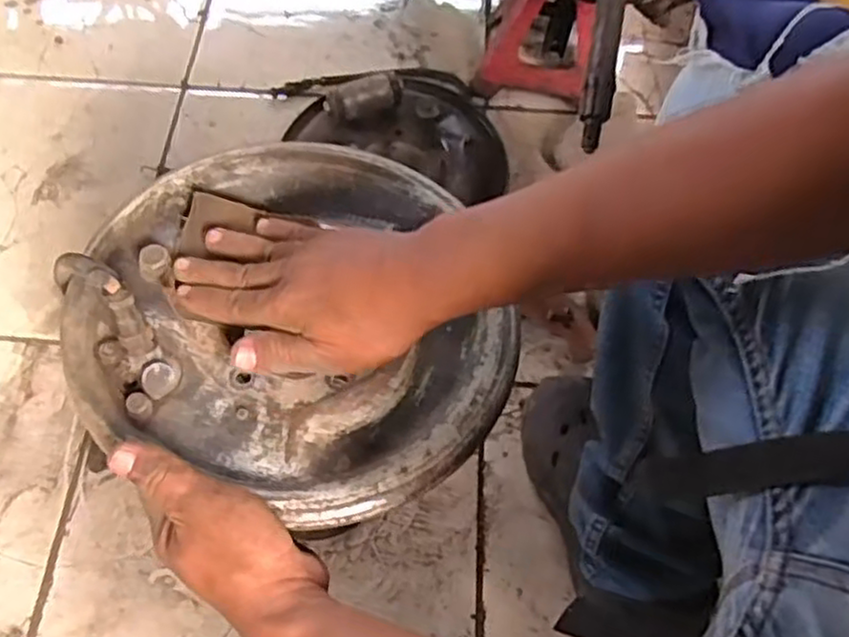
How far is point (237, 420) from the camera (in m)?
0.405
